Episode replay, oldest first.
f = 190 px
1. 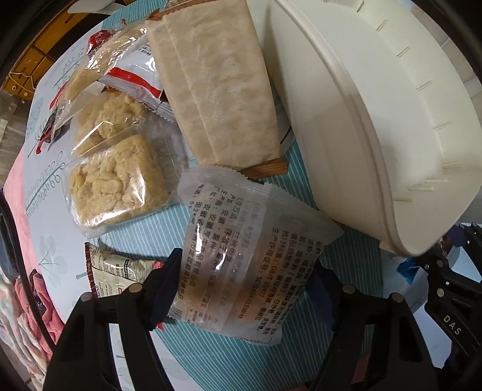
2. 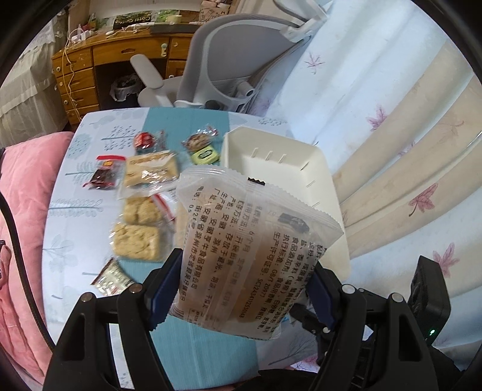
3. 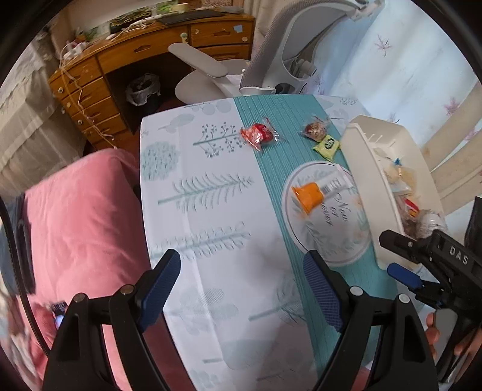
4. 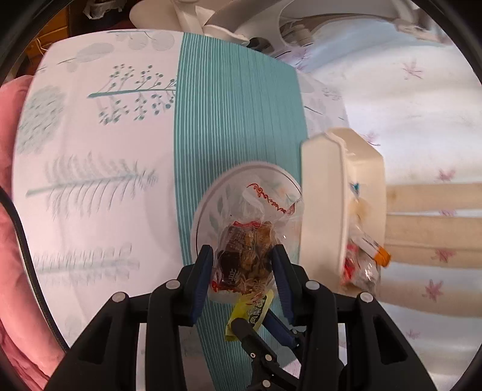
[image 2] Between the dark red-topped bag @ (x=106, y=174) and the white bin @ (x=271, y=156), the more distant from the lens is the white bin.
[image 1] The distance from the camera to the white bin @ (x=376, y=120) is 126 mm.
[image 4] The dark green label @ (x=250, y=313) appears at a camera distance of 144 mm.
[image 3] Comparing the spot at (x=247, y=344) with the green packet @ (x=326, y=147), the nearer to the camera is the spot at (x=247, y=344).
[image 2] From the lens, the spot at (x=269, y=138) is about 393 mm away.
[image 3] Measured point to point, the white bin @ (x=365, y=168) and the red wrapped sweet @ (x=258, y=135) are 211 mm apart.
